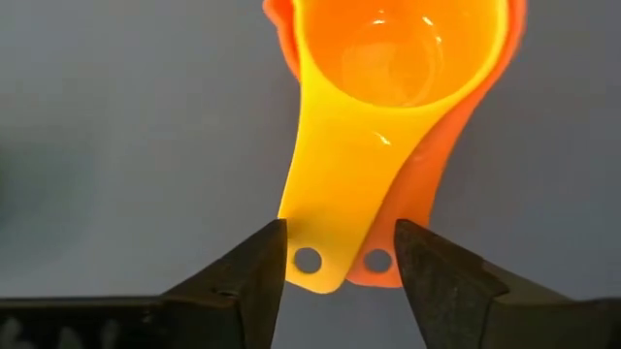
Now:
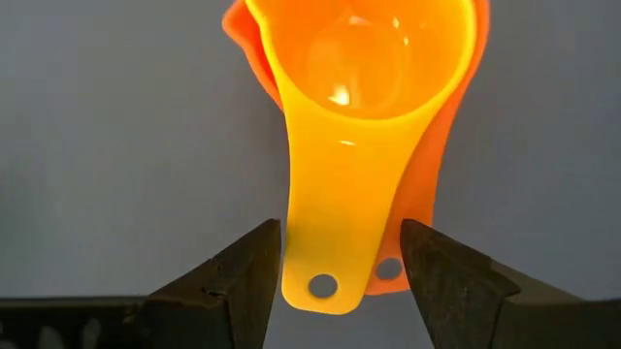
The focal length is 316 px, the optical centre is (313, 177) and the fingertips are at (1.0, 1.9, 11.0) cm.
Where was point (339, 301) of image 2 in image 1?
[322, 279]
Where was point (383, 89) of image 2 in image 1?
[410, 84]
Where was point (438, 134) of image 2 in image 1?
[449, 131]
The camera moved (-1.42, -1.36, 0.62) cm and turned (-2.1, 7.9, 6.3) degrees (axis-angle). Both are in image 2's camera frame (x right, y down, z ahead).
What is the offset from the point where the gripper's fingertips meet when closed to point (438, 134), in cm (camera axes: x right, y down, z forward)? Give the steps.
Same point in image 1: (449, 131)
Lens distortion: small
With the camera's turn undone = (449, 131) rotated by (2.1, -7.9, -6.3) degrees = (395, 110)
Parallax in x = 395 - 438 = -43 px
Pixels from centre = 395 - 313 = 82 px
Depth = (focal length · move right - pixels from centre · move ahead) / parallax = (316 · (-1.42) - 82 · 0.62) / (-43) = (-448.72 - 50.84) / (-43) = -499.56 / (-43) = 11.6 cm
Right of the camera = (x - centre x) · depth / focal length = (438 - 313) · 11.6 / 316 = 4.6 cm
Down from the camera = (y - centre y) · depth / focal length = (134 - 177) · 11.6 / 316 = -1.6 cm
Offset = (right, down, depth) - fingertips = (4.6, -1.6, 11.6) - (1.0, 1.9, 11.0) = (3.6, -3.5, 0.6) cm
Between the fingers? no
